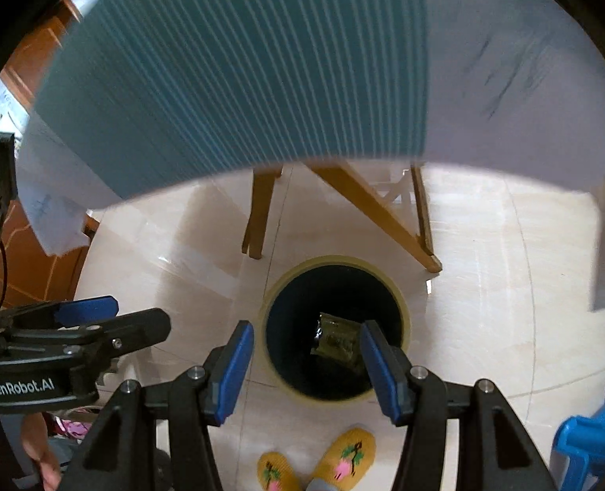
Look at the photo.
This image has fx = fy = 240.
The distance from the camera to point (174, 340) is twenty-seven inches.
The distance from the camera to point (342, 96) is three inches.
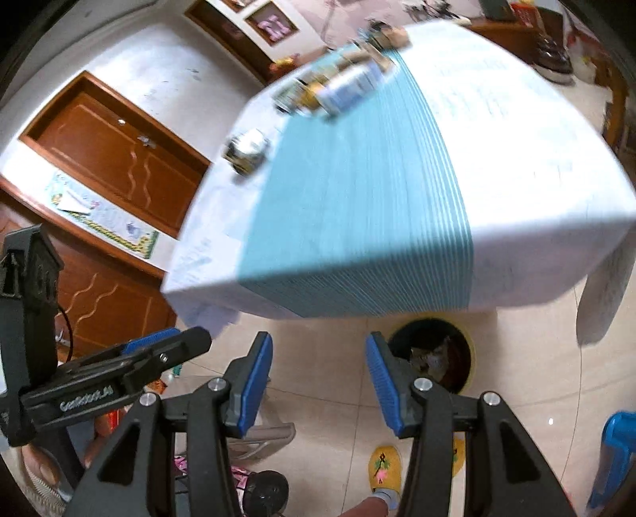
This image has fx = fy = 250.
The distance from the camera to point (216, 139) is eighty-seven inches.
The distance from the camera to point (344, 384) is thirty-two inches.
